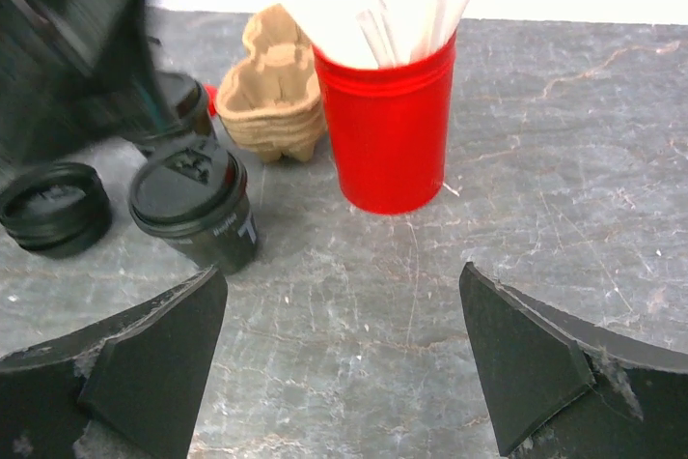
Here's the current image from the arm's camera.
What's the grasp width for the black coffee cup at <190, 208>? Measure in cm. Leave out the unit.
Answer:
10.2
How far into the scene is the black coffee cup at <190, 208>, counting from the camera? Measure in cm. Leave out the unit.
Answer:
29.0
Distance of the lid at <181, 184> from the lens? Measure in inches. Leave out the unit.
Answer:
12.0
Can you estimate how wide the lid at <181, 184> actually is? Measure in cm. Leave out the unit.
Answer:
8.0
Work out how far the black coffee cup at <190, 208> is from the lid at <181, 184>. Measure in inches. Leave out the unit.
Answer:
1.0
